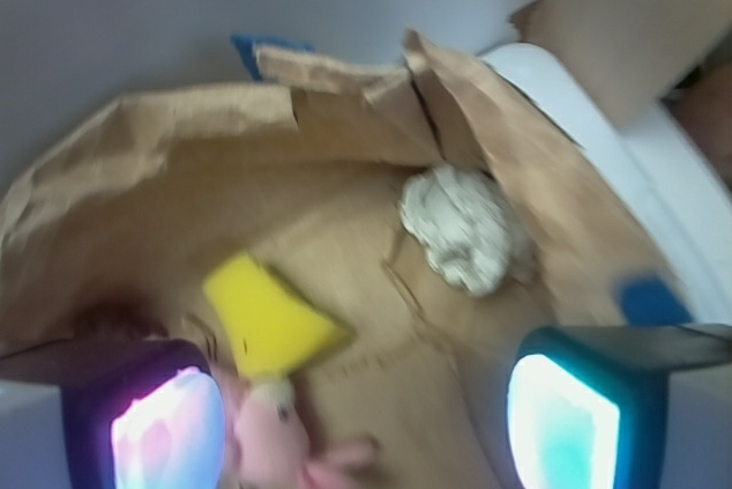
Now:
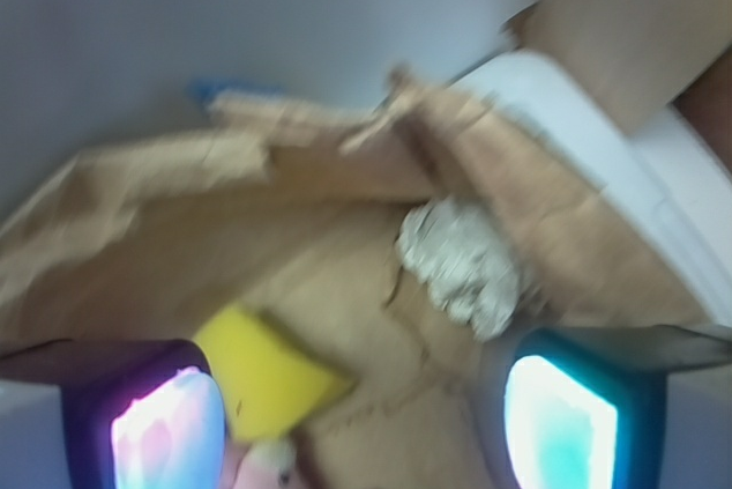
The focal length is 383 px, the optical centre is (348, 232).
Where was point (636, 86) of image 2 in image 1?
[630, 79]
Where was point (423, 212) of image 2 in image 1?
[424, 178]
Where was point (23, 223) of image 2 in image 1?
[65, 153]
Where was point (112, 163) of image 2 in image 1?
[153, 104]
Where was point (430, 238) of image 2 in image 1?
[429, 203]
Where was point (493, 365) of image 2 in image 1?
[483, 328]
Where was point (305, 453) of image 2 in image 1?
[303, 397]
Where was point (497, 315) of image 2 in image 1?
[489, 276]
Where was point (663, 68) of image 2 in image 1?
[654, 64]
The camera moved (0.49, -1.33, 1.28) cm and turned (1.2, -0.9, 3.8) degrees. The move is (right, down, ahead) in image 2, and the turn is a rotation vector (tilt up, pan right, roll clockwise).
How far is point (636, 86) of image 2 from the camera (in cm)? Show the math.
Match in image 1: (630, 79)
Lens distortion: too large to triangulate
Depth ≈ 15.2 cm
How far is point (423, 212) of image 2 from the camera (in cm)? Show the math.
Match in image 1: (424, 178)
Lens distortion: small
With the camera's turn undone = (424, 178) rotated by (-1.2, 0.9, -3.8) degrees = (427, 181)
Disparity in y = 181 - 212 = -31 px
Pixels from centre = 181 - 232 = -51 px
Depth = (focal length · move down - pixels from centre · move ahead) / disparity = (383 · (-1.33) - (-51) · 1.28) / (-31) = (-509.39 - (-65.28)) / (-31) = -444.11 / (-31) = 14.3 cm
